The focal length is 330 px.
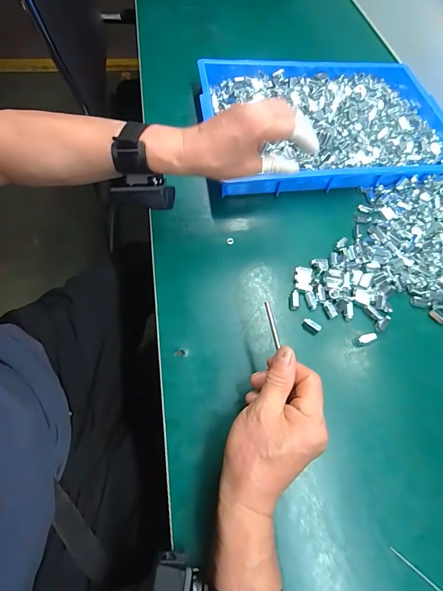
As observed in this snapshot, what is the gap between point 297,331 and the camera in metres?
0.400

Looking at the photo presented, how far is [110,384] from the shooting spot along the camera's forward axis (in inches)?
21.14

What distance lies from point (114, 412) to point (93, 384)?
58 millimetres

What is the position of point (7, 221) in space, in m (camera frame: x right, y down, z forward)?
(-0.757, -0.277, 1.203)

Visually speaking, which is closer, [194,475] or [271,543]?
[271,543]

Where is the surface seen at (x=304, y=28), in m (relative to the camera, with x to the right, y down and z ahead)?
(0.225, -0.727, 0.758)

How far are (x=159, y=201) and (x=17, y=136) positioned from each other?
0.151 metres

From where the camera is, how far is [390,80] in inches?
22.40

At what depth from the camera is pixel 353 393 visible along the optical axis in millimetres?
376

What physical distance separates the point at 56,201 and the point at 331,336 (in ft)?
3.685

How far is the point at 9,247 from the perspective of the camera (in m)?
1.244

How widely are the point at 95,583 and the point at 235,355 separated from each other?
282mm

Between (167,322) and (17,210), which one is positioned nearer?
(167,322)

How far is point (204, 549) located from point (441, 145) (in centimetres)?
63.6

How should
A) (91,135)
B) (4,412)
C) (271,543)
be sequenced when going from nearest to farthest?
(271,543)
(91,135)
(4,412)

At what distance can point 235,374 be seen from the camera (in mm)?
379

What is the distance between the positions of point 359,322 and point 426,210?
22.8 centimetres

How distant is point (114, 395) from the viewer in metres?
0.528

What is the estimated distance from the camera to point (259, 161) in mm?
328

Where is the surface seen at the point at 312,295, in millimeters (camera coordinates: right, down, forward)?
(116, -4, 405)

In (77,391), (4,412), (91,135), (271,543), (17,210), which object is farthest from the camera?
(17,210)

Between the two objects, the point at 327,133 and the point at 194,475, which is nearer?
the point at 194,475

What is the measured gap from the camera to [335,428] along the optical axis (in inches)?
14.33
